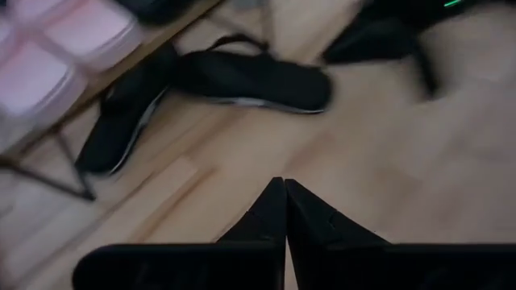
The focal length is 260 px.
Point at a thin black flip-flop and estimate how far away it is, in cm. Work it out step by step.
Location: (250, 80)
Endpoints: (178, 62), (330, 81)
Size in pixels = √((330 − 178)² + (81 − 62)²) = 153 px
True size ≈ 27.0 cm
Depth = focal length × true size ÷ size in pixels = 260 × 27.0 ÷ 153 = 45.9 cm
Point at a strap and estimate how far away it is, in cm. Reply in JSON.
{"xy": [239, 37], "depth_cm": 51.2}
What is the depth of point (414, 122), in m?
0.357
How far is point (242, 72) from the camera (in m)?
0.439
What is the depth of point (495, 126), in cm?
33.4
